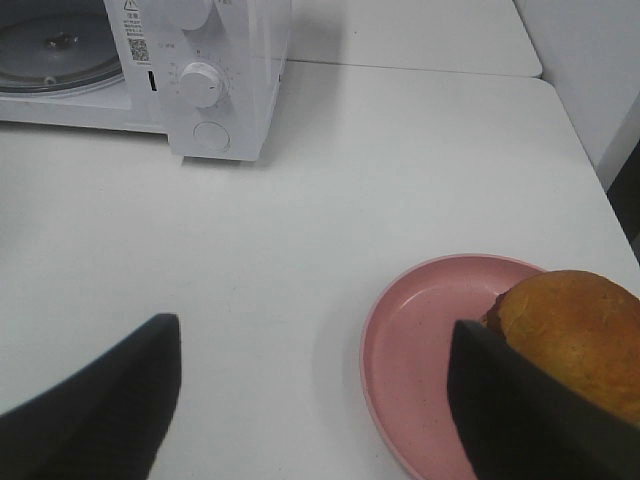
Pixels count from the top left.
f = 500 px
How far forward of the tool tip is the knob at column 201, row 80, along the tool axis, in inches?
approx. 14.1 in
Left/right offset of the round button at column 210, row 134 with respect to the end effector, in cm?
left by 10.2 cm
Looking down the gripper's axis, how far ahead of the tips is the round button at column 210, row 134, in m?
approx. 0.401 m
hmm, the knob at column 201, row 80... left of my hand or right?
left
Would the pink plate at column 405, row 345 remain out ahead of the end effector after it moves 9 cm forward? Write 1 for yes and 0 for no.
1
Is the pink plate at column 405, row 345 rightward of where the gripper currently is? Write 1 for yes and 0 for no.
1
